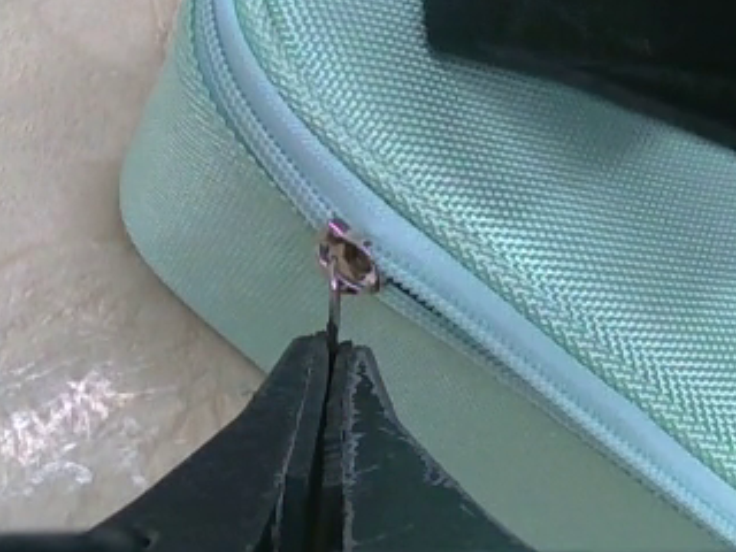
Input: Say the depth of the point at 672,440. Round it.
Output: The point at 672,440 sits about 6 in away.
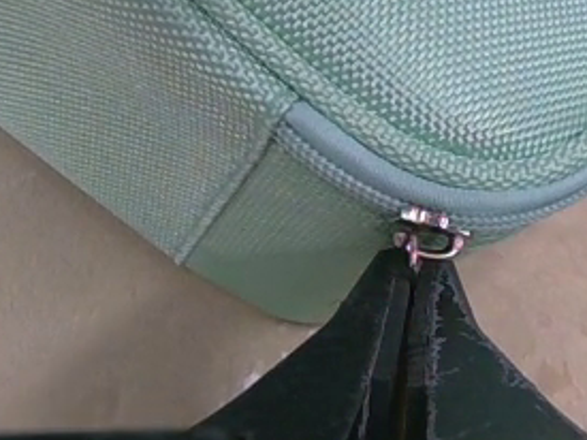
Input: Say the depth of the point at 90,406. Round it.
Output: The point at 90,406 sits about 8 in away.
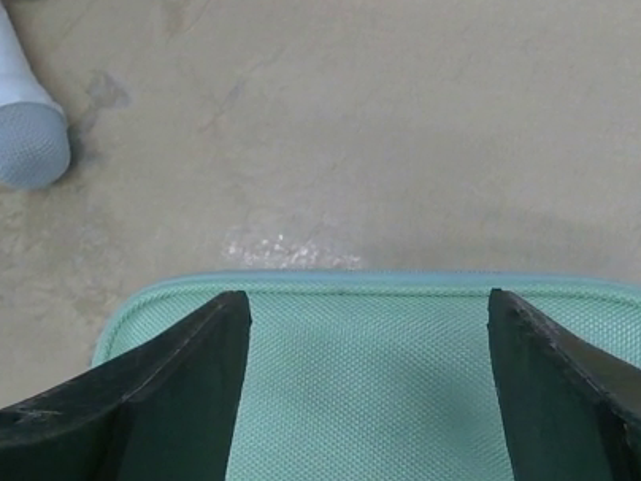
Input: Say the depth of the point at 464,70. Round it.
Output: The point at 464,70 sits about 12 in away.
